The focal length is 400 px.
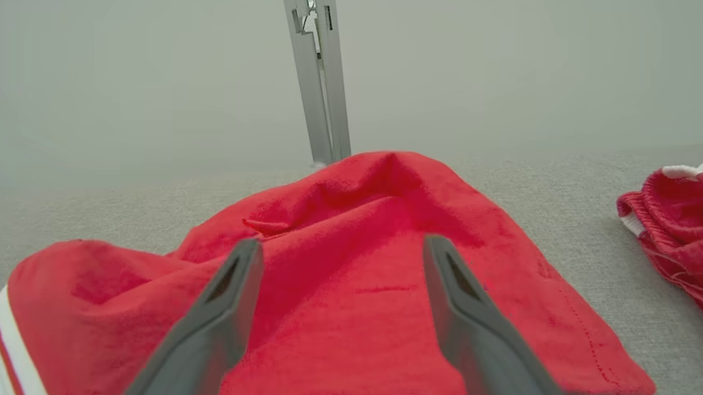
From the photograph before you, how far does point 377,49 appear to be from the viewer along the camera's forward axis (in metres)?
0.656

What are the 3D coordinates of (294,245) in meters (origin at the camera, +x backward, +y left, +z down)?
(-0.245, 0.036, 0.029)

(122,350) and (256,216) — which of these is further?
(256,216)

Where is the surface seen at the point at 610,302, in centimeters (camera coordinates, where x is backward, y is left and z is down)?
(-23.4, -14.8, 6.1)

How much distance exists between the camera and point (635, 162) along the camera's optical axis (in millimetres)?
393

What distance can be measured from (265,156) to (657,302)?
0.650 m

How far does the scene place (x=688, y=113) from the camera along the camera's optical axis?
661mm

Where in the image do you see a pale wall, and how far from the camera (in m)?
(52,48), 0.698 m

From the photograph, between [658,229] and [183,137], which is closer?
[658,229]

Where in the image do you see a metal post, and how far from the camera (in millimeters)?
[311,48], 664 millimeters

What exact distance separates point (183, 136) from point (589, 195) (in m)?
0.681

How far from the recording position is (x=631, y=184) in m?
0.350

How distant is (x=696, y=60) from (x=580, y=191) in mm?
475

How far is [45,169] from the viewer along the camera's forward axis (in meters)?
0.830

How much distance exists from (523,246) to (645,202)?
0.266 ft

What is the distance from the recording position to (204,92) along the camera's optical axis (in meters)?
0.716

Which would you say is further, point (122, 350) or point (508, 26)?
point (508, 26)

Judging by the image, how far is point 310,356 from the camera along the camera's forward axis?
21.4cm

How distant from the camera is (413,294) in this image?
0.246m
